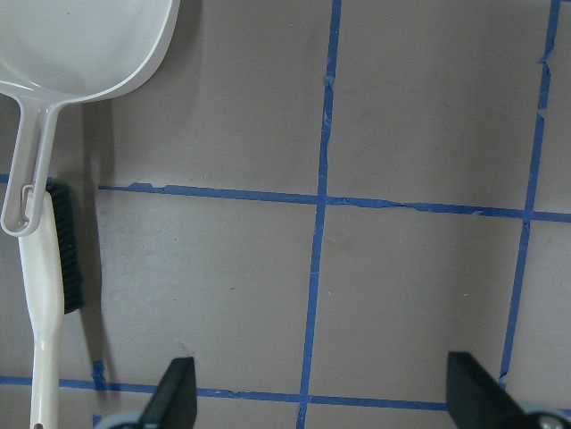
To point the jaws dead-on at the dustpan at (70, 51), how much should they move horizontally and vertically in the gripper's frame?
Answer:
0.244 m left / 0.199 m up.
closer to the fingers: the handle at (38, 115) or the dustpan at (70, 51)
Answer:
The handle.
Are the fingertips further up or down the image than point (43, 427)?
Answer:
Up.
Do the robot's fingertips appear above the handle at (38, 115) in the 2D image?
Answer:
No.
